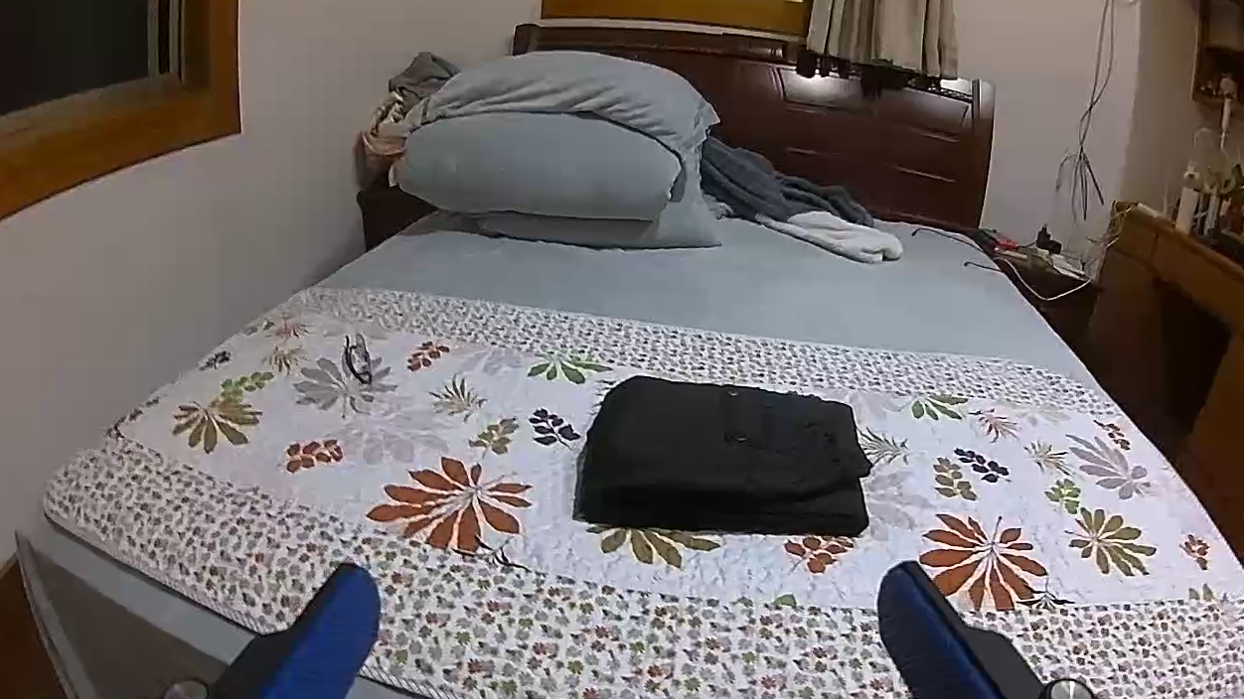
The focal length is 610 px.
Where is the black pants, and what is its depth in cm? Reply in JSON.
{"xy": [722, 453], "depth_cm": 69.7}
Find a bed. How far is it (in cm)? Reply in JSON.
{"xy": [725, 267], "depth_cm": 143.6}
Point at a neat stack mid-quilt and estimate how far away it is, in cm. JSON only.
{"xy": [467, 625], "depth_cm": 51.8}
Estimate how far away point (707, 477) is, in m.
0.660
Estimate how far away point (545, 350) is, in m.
1.029
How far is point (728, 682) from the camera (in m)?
0.491
